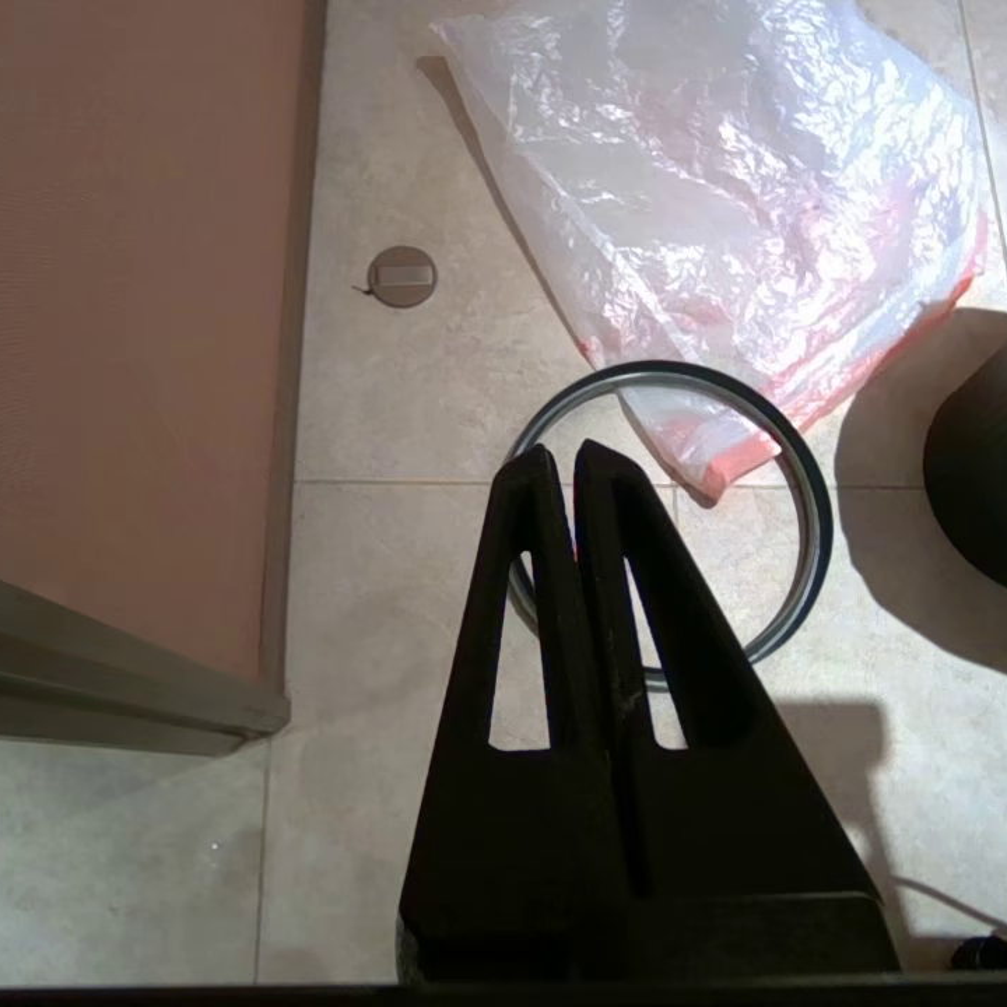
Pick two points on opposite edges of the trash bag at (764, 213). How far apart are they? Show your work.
Real size: about 41.0 cm
Edges: (511, 213), (982, 213)
Size in pixels = 982 - 511 = 471 px
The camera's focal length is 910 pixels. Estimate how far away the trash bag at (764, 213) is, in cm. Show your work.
Distance from the camera = focal length * real size / size in pixels = 910 * 41.0 / 471 = 79.2 cm
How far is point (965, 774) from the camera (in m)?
0.678
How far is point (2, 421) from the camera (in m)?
0.262
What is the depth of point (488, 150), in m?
0.798
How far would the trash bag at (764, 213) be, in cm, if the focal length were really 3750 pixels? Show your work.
Distance from the camera = focal length * real size / size in pixels = 3750 * 41.0 / 471 = 326.4 cm
